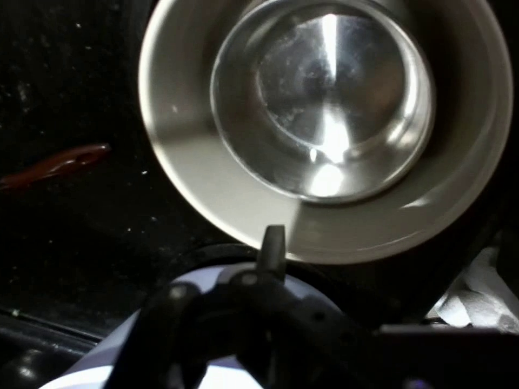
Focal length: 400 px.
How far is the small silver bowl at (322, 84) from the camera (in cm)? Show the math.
Real size ≈ 13.7 cm
Edges: (211, 101), (434, 101)
Size in pixels = 434 − 211 = 223 px
Distance = focal length × real size / size in pixels = 400 × 13.7 / 223 = 24.6 cm
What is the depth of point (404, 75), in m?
0.243
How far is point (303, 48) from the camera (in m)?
0.241
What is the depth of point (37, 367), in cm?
45.2
